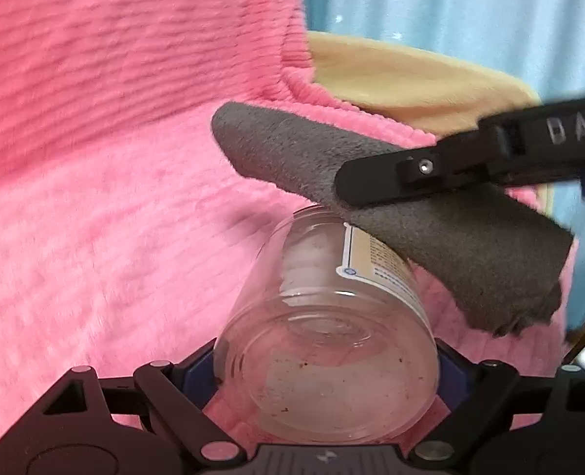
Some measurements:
### How far away from the viewer does the folded grey cloth near x=425, y=215 sit?
About 5.1 in.

### Range to the pink ribbed blanket near x=84, y=234?
Roughly 10.7 in from the viewpoint.

### Can you tell if point x=409, y=245 is more than 8 in away from the camera? Yes or no?
No.

### How far is point x=426, y=98 from me, looking through this camera?
That's 19.9 in.

### Quick one: depth of point x=55, y=342?
Looks like 6.7 in.

